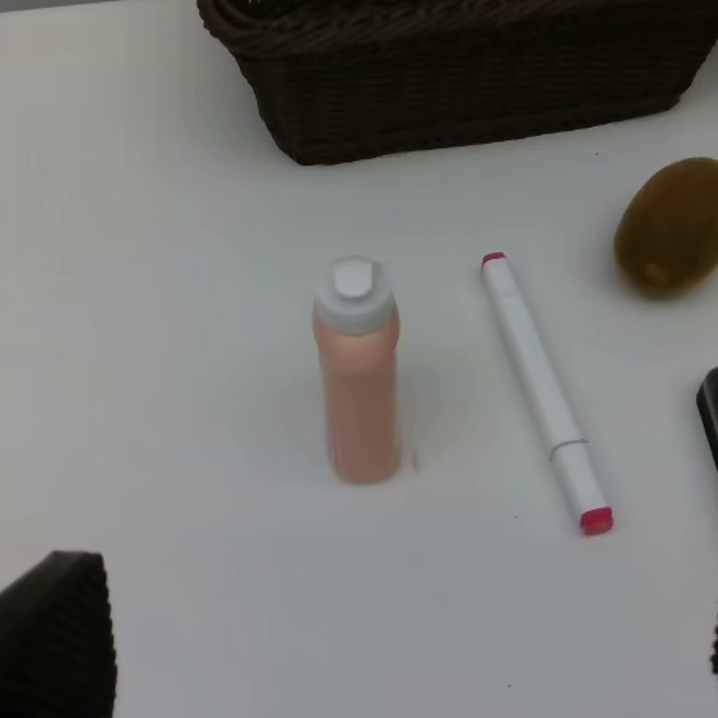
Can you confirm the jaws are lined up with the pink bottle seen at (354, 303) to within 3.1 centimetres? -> no
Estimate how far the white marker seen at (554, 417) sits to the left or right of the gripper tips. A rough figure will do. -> 7 centimetres to the right
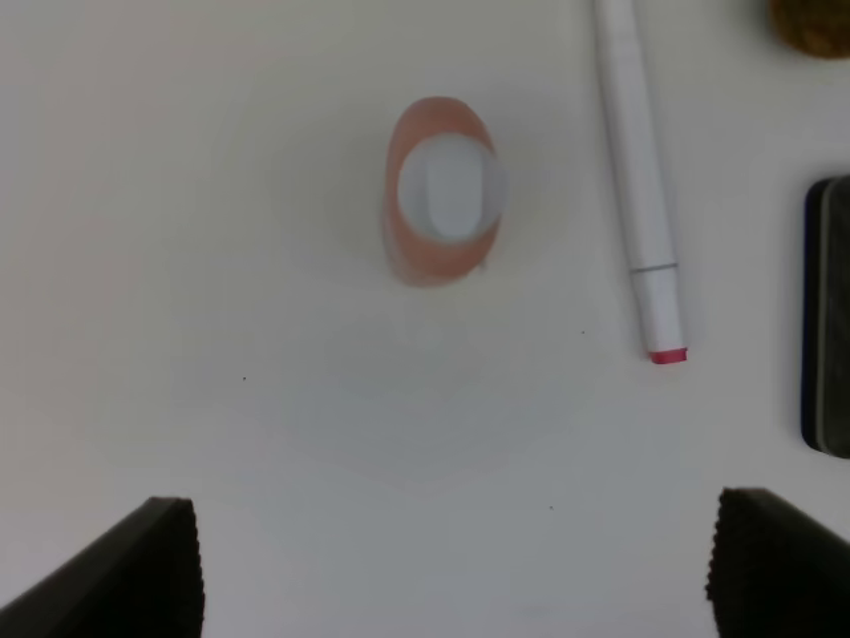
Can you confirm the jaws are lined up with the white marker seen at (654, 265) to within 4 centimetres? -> no
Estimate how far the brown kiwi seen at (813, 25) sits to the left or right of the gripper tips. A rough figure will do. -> 14 centimetres to the right
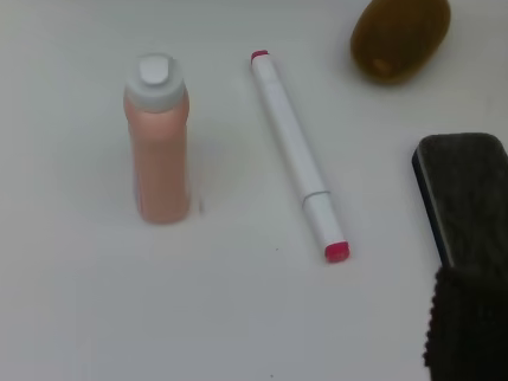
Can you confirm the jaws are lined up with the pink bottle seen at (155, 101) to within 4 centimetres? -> no
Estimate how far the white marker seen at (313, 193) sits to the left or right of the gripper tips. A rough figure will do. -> 8 centimetres to the right
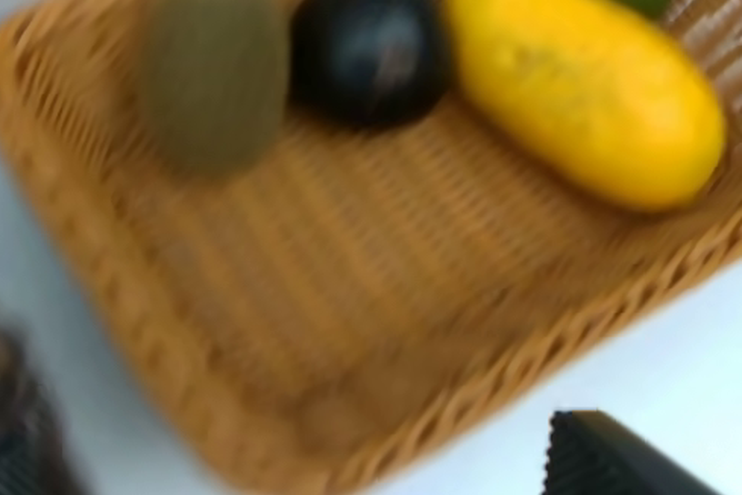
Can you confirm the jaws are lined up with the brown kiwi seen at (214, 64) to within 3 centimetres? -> yes
